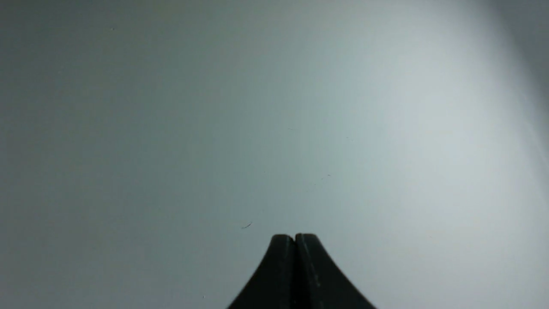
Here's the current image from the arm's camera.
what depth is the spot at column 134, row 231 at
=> 39.9 cm
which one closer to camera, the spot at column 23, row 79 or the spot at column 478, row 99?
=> the spot at column 23, row 79
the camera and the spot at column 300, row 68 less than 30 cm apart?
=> no
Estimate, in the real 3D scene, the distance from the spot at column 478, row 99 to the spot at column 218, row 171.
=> 37.0 cm
